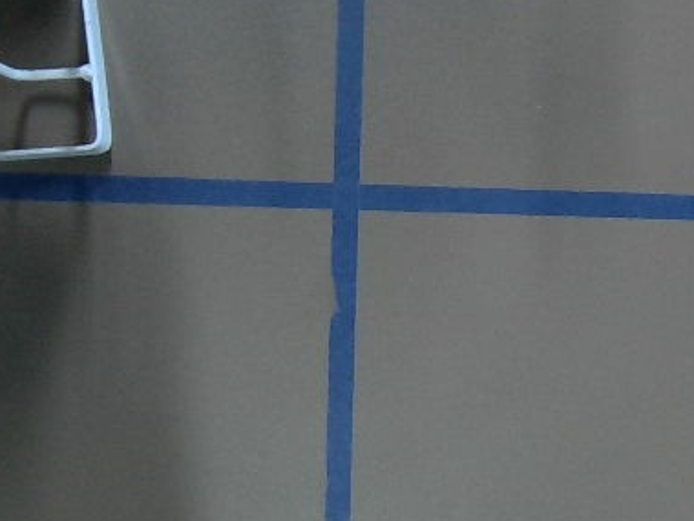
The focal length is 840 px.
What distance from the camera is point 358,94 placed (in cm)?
32.0

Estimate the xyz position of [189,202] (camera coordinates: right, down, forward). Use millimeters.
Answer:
(-58, -21, 321)

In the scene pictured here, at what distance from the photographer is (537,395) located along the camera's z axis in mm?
326

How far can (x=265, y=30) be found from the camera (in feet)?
1.05

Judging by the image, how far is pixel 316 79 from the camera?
32.0 cm

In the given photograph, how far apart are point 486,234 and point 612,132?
0.206 feet

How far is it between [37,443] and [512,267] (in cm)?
19.1

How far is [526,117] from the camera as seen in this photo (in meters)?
0.32

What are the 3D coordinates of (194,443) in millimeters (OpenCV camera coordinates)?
(-58, 70, 325)

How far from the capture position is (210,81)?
31.9cm

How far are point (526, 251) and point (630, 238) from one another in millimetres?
42

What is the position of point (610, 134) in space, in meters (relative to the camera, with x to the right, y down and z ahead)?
(0.102, -0.049, 0.322)

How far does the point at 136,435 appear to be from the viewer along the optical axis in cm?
32.4

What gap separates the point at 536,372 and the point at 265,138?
0.449ft

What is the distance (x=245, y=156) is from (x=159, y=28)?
0.05 meters

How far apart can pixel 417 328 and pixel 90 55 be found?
0.499 ft

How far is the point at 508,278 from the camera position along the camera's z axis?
1.063 feet

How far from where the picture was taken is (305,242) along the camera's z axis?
0.32 meters
